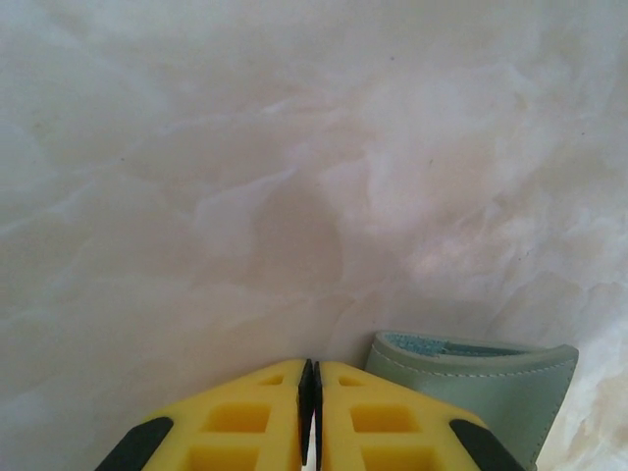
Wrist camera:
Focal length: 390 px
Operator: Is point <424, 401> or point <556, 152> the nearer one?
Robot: That would be point <424, 401>.
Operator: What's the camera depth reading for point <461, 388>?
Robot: The camera is 0.095 m from point <461, 388>.
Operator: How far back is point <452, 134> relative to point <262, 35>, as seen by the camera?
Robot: Point <452, 134> is farther by 0.023 m.
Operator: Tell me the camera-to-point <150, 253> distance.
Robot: I'd say 0.071 m.
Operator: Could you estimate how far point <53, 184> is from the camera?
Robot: Approximately 0.062 m.
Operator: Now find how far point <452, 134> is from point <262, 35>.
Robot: Around 0.050 m.
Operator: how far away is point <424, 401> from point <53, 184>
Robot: I'd say 0.073 m.
